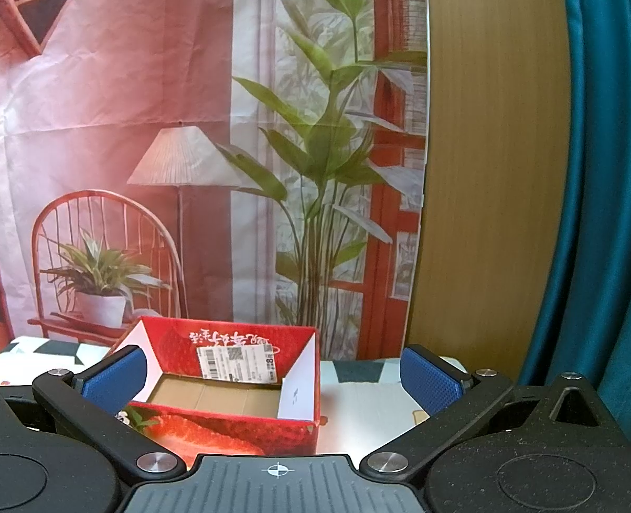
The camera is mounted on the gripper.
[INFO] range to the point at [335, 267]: 33 inches
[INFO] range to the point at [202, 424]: 16 inches
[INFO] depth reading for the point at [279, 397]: 25 inches
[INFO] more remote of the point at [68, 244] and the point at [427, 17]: the point at [68, 244]
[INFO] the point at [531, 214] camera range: 26 inches
